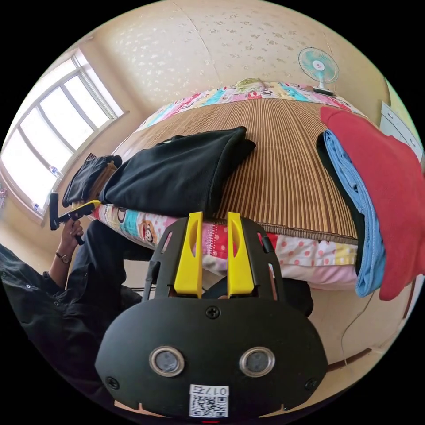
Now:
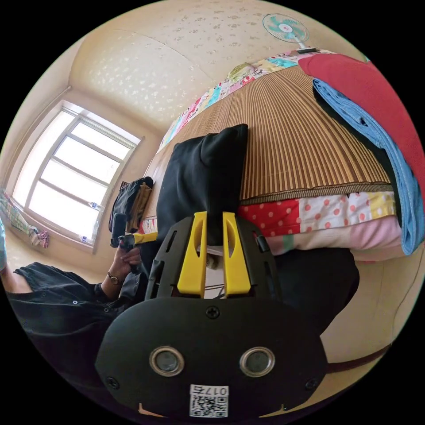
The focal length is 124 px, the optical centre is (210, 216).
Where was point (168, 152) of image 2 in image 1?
[147, 136]
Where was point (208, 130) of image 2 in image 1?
[199, 129]
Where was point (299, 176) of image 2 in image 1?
[283, 213]
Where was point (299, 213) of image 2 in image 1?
[276, 247]
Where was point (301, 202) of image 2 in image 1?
[279, 238]
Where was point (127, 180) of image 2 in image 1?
[95, 152]
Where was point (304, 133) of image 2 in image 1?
[296, 173]
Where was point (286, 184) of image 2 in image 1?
[270, 218]
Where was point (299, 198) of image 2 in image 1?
[279, 234]
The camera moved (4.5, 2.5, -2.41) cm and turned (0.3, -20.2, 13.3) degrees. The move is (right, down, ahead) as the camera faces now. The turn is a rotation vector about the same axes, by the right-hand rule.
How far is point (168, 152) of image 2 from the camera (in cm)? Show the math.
Same point in image 1: (147, 136)
Lens distortion: too large to triangulate
Depth ≈ 96.2 cm
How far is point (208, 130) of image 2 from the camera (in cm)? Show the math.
Same point in image 1: (199, 129)
Lens distortion: too large to triangulate
Depth ≈ 55.8 cm
